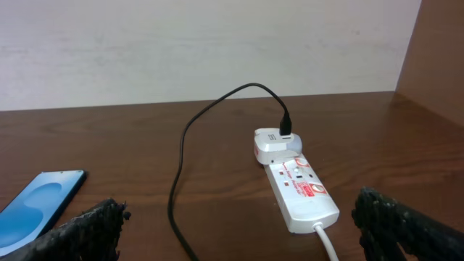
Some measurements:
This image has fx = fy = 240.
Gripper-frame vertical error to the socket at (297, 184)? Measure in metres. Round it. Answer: 0.12 metres down
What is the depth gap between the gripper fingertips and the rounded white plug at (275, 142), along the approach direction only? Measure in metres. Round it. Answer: 0.22 metres
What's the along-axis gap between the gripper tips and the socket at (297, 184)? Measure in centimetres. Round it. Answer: 18 centimetres
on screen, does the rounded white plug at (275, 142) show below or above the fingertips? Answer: above
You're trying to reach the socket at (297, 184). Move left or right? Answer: right
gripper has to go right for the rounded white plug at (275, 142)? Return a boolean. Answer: true
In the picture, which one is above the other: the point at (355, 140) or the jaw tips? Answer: the point at (355, 140)
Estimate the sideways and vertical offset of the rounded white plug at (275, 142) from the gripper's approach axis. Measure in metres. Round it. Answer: 0.06 metres to the right / 0.08 metres down
